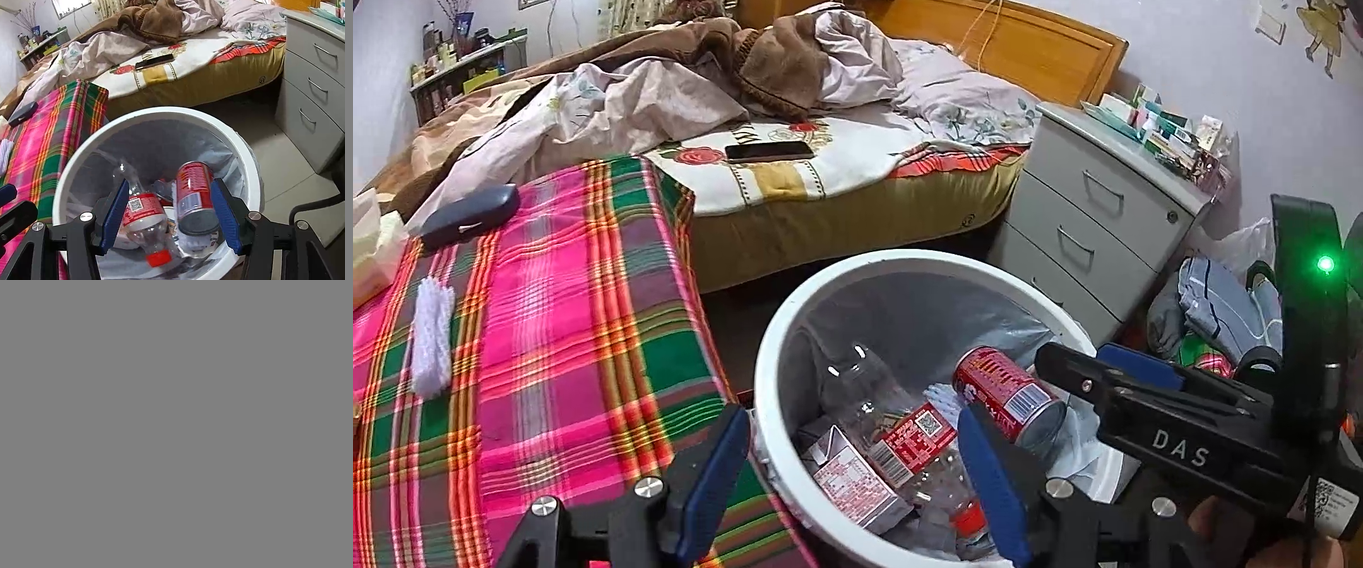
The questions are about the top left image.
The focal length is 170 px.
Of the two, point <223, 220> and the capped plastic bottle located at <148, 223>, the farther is the capped plastic bottle located at <148, 223>.
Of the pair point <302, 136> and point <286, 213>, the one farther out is point <302, 136>.
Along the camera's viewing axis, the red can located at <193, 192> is 6.9 inches out.
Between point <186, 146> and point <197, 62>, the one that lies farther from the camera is point <197, 62>.
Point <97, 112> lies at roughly 16.9 inches from the camera.
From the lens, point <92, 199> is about 9.2 inches away.
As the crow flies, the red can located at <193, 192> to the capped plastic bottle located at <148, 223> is 2.6 inches.
